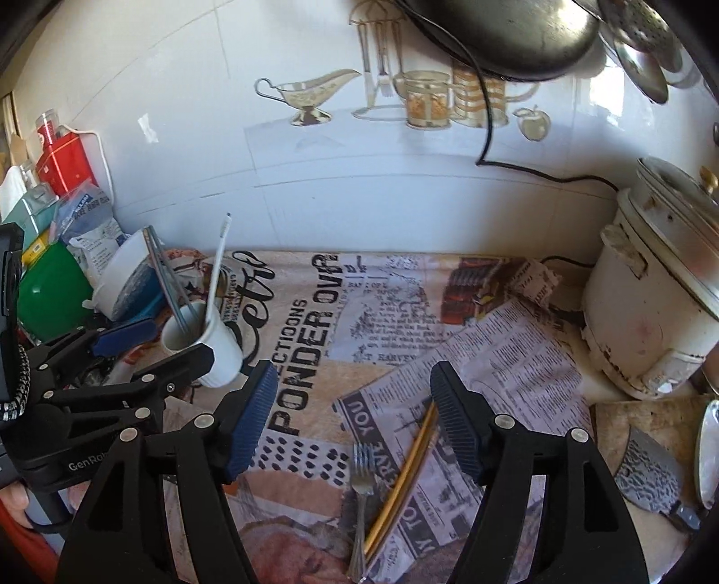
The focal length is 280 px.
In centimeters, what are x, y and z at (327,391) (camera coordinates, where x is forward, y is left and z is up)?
(32.8, 3.0, -11.7)

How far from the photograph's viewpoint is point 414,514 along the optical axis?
0.697 feet

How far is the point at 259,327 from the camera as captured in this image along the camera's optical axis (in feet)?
1.359

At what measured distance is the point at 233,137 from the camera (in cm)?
32.2

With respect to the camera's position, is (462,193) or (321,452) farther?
(462,193)

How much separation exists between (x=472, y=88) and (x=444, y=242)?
0.231m

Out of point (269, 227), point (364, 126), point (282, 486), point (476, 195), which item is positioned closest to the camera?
point (282, 486)

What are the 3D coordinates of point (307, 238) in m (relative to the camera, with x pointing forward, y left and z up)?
(0.438, 0.071, 0.094)

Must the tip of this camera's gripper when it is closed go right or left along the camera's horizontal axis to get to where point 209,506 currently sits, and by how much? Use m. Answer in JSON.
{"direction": "left", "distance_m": 0.035}

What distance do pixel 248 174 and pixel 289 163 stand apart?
0.070m

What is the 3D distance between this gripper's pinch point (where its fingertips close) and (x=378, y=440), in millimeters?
193

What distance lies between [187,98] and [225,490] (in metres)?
0.525

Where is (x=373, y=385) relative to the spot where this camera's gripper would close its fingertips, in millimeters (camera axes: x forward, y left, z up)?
(198, -26, -72)

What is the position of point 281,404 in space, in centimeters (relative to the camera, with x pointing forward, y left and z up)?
(32.1, 8.7, -13.4)

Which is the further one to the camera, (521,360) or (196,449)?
(521,360)

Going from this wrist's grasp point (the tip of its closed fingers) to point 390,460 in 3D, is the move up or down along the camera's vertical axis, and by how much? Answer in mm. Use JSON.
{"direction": "down", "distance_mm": 138}

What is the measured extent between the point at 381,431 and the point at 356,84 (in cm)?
40.1

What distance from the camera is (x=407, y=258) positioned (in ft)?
1.305

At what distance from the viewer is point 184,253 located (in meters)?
0.462

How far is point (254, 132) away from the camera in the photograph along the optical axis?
31.5 cm

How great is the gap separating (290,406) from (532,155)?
447 millimetres

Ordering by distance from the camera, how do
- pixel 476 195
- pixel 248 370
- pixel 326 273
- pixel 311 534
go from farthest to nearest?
pixel 326 273 → pixel 248 370 → pixel 476 195 → pixel 311 534

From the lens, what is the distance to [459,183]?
0.327 metres

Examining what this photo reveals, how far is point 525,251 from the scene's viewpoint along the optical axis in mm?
372

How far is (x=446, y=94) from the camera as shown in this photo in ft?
0.803

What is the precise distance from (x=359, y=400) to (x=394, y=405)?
0.042m

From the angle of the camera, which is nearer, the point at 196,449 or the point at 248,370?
the point at 196,449
